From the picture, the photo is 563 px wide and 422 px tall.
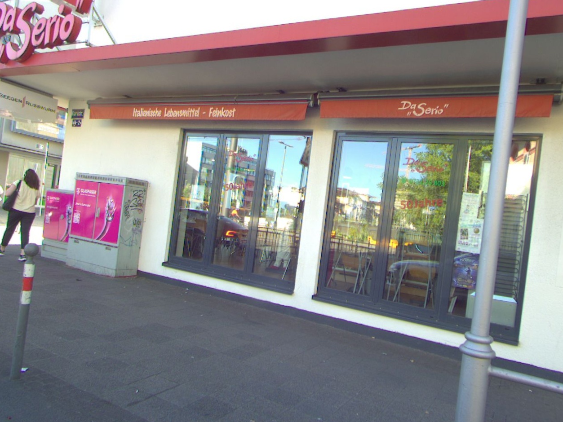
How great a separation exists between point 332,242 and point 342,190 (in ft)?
2.63

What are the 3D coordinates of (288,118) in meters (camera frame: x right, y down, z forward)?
(0.11, -1.27, 6.40)

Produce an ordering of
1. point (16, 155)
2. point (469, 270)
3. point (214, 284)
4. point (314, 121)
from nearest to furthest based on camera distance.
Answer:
point (469, 270)
point (314, 121)
point (214, 284)
point (16, 155)

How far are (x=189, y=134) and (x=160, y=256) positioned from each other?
216cm

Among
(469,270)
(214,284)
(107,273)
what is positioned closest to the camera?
(469,270)

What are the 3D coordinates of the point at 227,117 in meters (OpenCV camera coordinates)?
(-0.84, -1.40, 6.96)

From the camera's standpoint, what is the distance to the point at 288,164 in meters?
16.7

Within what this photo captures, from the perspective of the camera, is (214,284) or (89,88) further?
(89,88)

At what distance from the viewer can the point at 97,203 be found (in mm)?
8197

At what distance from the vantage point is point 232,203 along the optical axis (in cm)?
1469

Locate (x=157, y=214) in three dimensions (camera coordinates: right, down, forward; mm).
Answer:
(-2265, 62, 8131)

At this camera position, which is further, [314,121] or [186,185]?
[186,185]

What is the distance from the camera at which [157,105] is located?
775 cm

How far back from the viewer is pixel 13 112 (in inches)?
351

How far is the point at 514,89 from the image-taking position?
1.99 meters

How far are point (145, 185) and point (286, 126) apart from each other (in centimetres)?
302

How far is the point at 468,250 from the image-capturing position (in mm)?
5508

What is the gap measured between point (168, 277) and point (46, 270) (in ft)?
7.16

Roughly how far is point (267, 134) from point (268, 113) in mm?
579

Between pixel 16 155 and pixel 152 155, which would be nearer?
pixel 152 155

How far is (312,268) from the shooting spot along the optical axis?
6460 millimetres

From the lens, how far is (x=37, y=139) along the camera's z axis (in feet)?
86.9

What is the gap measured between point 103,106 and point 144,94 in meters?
0.89
